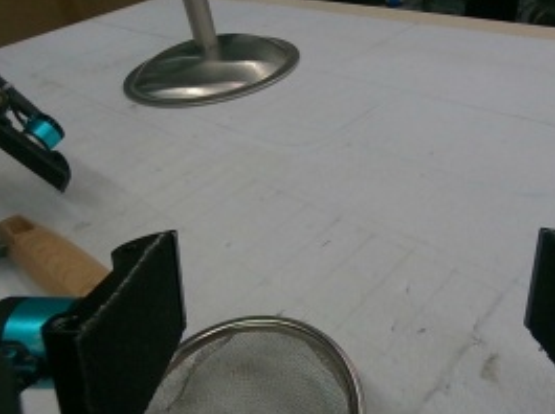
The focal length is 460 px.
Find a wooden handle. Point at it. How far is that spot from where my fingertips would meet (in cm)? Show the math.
Where the fingertips would meet: pixel (343, 264), depth ~ 11.2 cm
Wooden handle: pixel (61, 268), depth ~ 18.2 cm
Forward = object depth - fingertip depth = 18.2 - 11.2 = 7.0 cm
Right of the fingertips ~ -10.7 cm
Down from the fingertips ~ 0.6 cm
Distance = sqrt(forward**2 + right**2 + down**2) = sqrt(7.0**2 + (-10.7)**2 + 0.6**2) = 12.8 cm
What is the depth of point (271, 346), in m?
0.16
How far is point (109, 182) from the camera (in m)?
0.26
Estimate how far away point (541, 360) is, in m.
0.15
